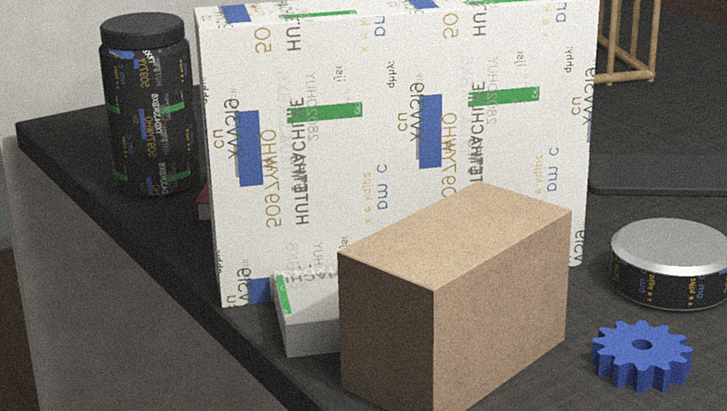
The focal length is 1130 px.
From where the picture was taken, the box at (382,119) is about 75 cm away.
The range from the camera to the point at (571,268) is 83 cm.
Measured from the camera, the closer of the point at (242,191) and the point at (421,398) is the point at (421,398).
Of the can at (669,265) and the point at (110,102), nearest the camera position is the can at (669,265).
